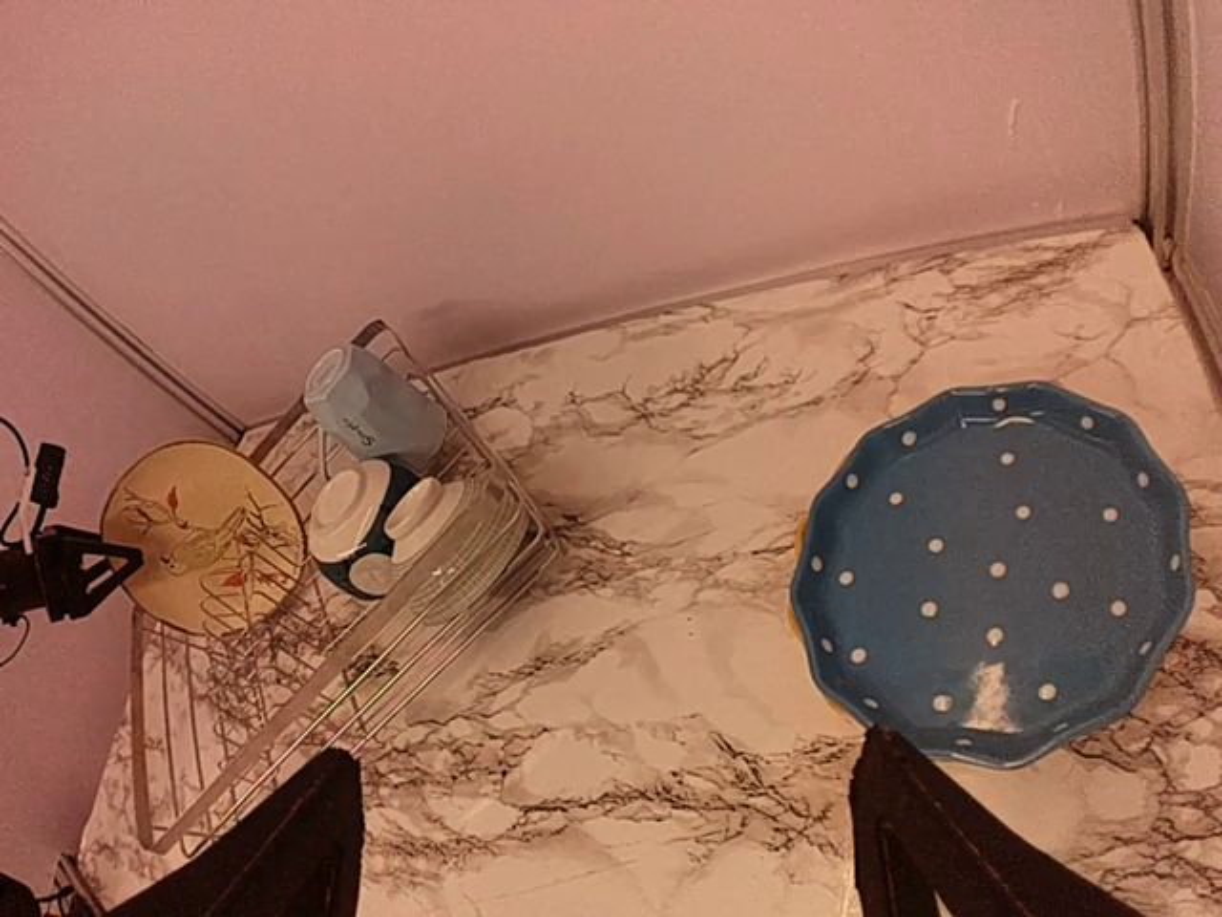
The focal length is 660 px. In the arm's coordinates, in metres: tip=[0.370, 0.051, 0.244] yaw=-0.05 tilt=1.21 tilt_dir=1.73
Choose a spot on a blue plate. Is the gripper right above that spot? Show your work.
Blue plate: at (993, 574)
Spot straight below the gripper: (845, 855)
Error right in the picture ≈ 0.097 m
Error up in the picture ≈ 0.107 m
Picture right, in the arm's axes = (cos(yaw), sin(yaw)) = (cos(-0.05), sin(-0.05)) = (0.999, -0.050)
Picture up, in the arm's axes = (-sin(yaw), cos(yaw)) = (0.050, 0.999)
Move = error right × picture right + error up × picture up = 0.097 × (0.999, -0.050) + 0.107 × (0.050, 0.999) = (0.102, 0.102) m
New position = tip + move = (0.370, 0.051) + (0.102, 0.102) = (0.472, 0.153) m
Length of the move = √(0.102² + 0.102²) = 0.144 m
Lined up (within 0.02 m)? 0.144 ≥ 0.02, so no
